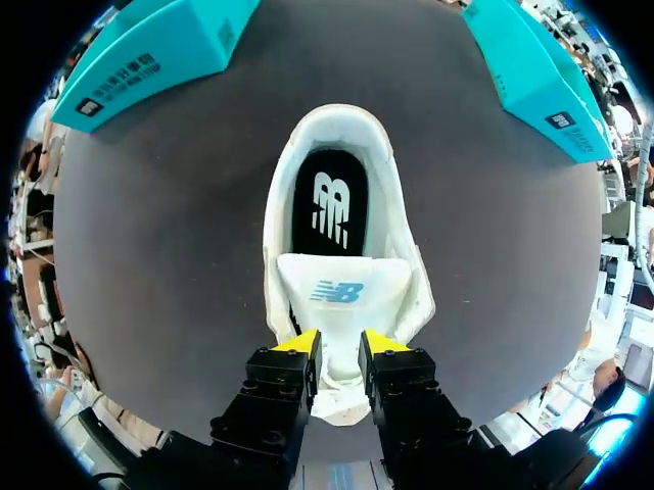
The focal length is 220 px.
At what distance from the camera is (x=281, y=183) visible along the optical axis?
0.386ft

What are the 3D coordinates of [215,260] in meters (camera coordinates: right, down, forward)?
(-0.134, 0.010, 0.200)

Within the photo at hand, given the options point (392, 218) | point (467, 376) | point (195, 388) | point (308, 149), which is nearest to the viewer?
point (308, 149)

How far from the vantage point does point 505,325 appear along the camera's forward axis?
25.5cm

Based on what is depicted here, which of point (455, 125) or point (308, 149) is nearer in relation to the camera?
point (308, 149)

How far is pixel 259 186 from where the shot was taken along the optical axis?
0.197 meters

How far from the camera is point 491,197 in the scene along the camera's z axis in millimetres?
227

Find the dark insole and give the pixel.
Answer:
[329, 204]

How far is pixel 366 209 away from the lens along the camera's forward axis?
0.166 m

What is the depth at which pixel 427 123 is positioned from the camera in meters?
0.207

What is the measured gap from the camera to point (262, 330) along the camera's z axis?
214 millimetres

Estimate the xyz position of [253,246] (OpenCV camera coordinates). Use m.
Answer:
(-0.088, -0.005, 0.203)

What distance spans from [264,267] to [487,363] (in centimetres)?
36.8

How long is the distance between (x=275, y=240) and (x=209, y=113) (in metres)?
0.201

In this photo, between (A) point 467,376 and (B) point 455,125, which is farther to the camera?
(A) point 467,376

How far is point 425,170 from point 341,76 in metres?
0.150

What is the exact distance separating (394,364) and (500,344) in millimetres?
319

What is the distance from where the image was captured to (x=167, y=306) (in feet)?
0.647
